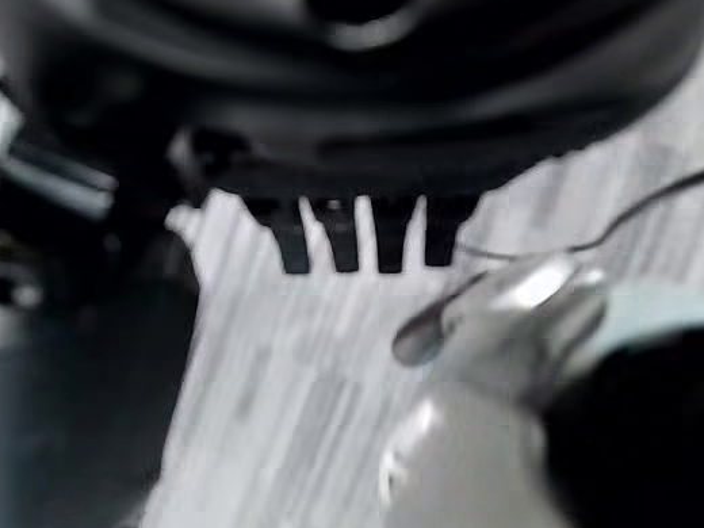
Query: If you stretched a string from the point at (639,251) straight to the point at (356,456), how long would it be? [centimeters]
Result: 50.4 centimeters.
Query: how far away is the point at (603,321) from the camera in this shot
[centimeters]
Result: 15.8 centimeters.
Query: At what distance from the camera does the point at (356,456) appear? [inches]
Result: 23.3 inches.
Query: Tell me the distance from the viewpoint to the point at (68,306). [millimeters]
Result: 68 millimeters.
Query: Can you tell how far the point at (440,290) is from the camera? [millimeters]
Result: 565 millimeters.
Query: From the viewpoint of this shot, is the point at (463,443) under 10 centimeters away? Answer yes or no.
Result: No.
